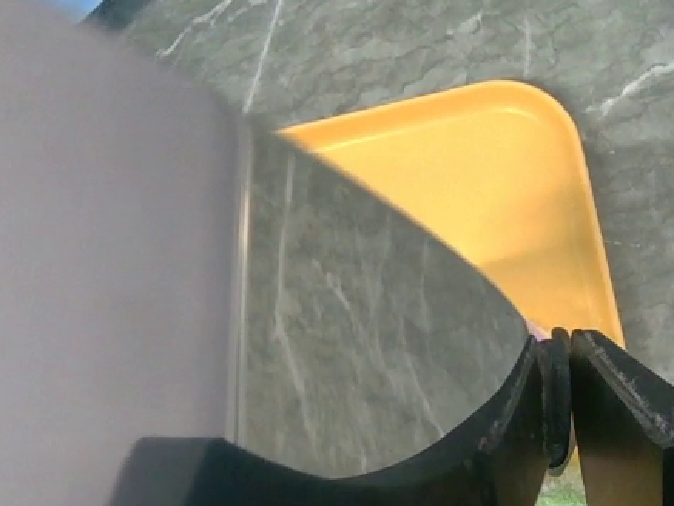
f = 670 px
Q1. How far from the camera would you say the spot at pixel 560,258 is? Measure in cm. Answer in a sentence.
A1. The z-distance from the camera to the spot at pixel 560,258 is 25.8 cm.

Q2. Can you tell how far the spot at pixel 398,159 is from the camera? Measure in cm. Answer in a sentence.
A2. The range from the camera to the spot at pixel 398,159 is 29.0 cm.

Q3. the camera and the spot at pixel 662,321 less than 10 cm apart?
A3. No

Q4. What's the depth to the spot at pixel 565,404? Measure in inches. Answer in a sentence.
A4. The distance between the lens and the spot at pixel 565,404 is 4.6 in.

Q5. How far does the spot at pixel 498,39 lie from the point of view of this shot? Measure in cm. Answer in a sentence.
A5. Looking through the camera, the spot at pixel 498,39 is about 28.9 cm away.

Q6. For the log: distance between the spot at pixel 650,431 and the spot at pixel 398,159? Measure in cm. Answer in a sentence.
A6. The spot at pixel 650,431 and the spot at pixel 398,159 sit about 22.2 cm from each other.

